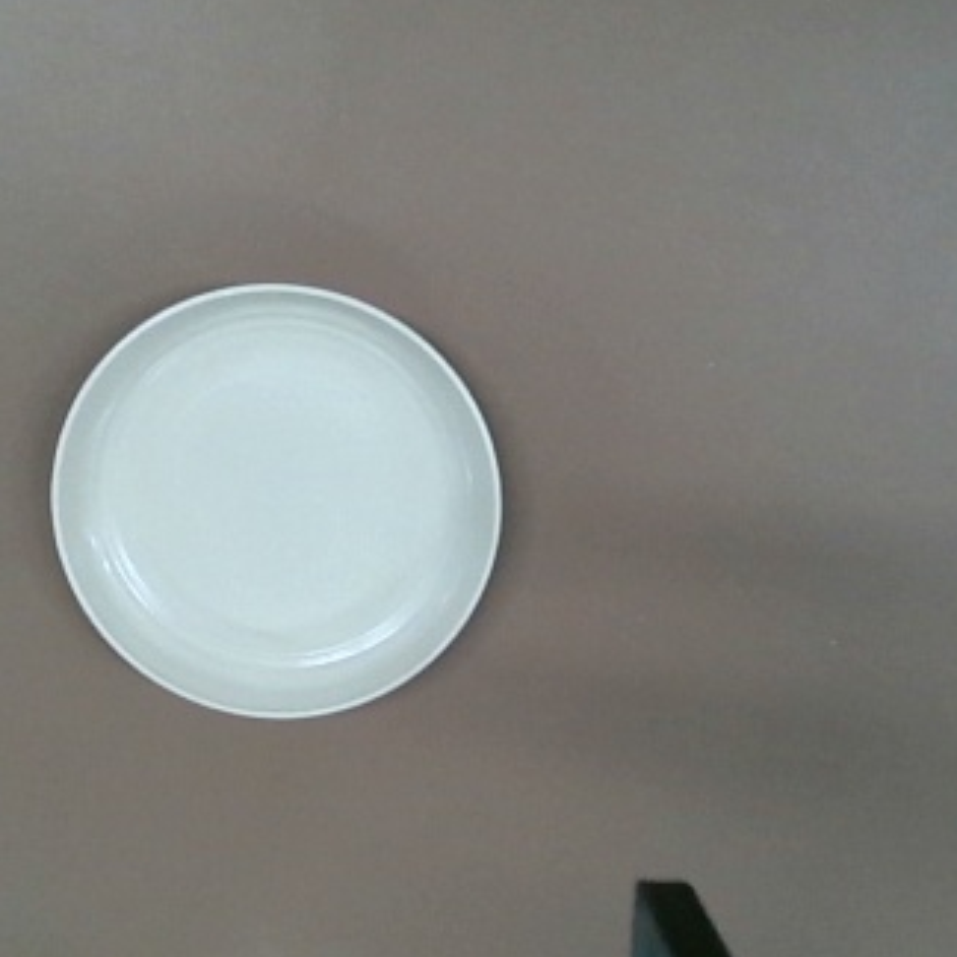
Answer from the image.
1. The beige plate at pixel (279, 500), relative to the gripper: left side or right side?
left
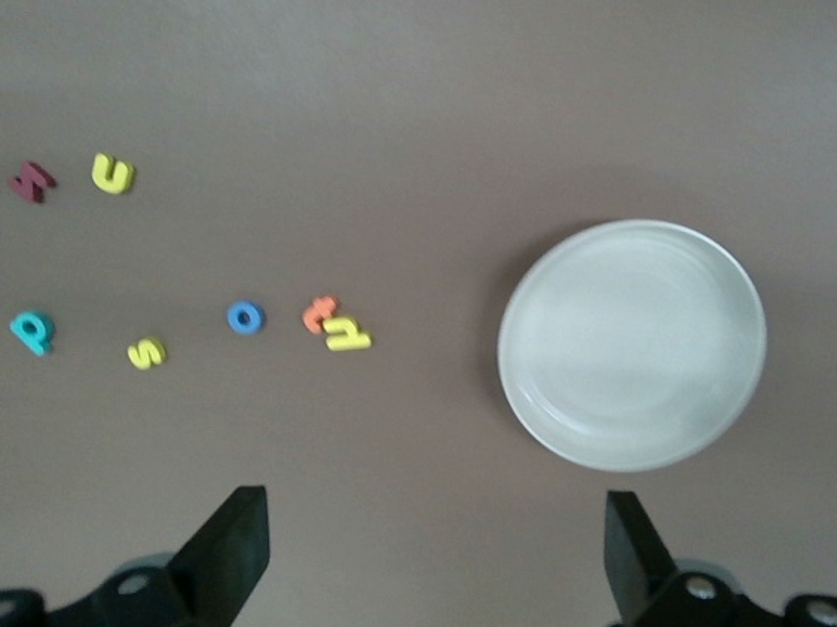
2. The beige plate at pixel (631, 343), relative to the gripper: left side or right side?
right
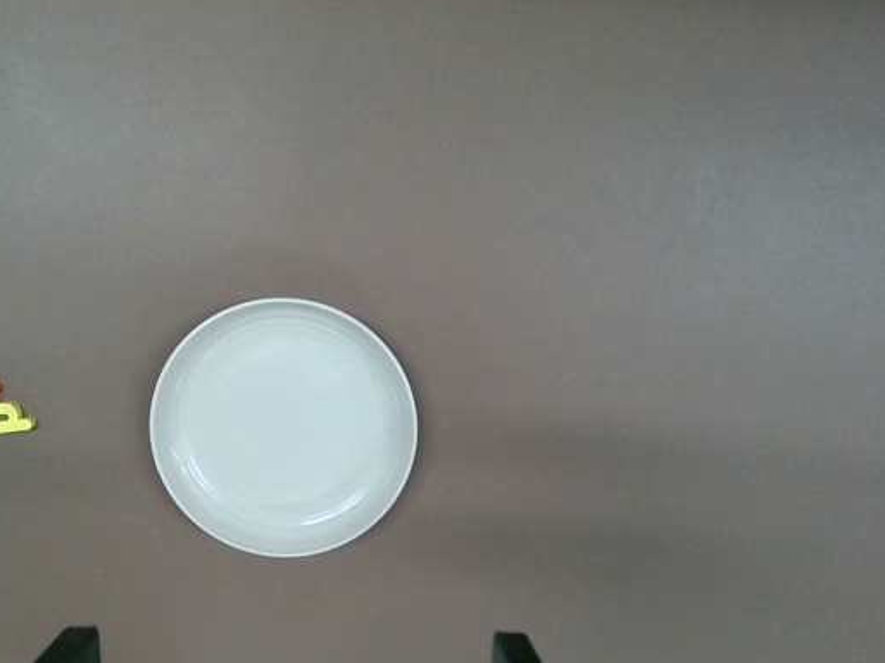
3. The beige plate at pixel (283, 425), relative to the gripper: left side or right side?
left
